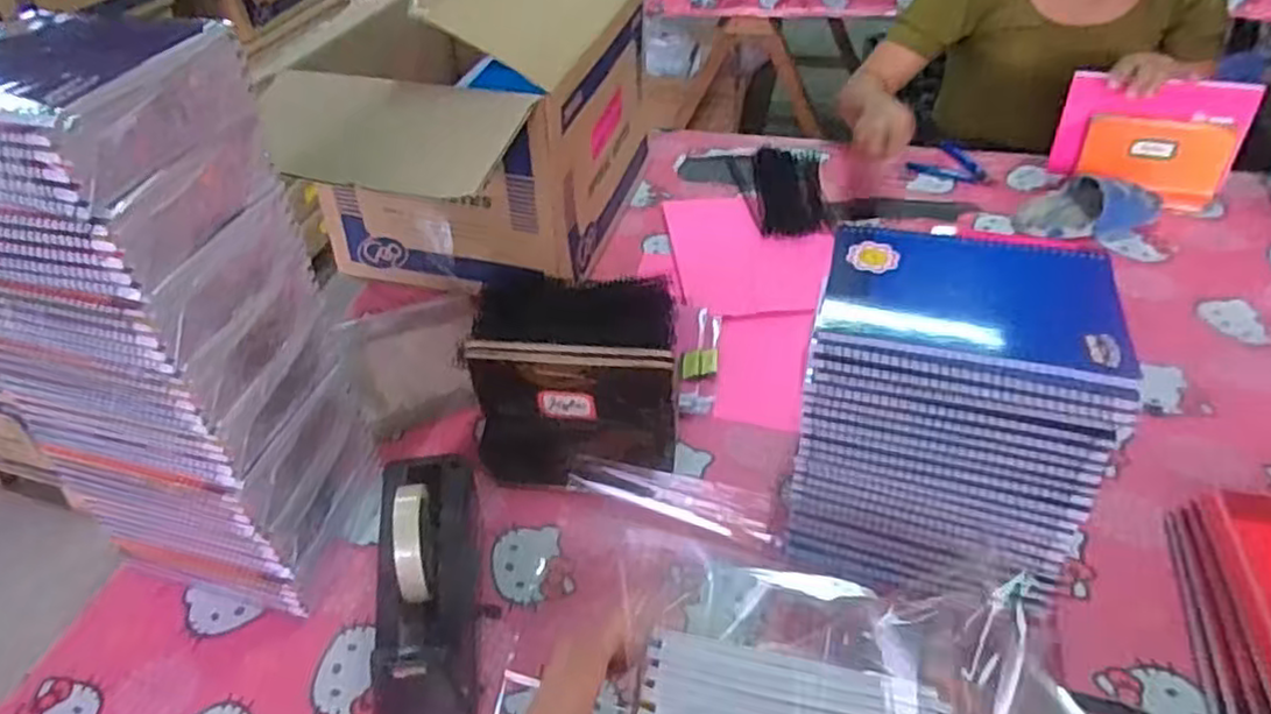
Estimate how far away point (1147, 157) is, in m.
1.050
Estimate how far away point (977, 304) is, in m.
0.588
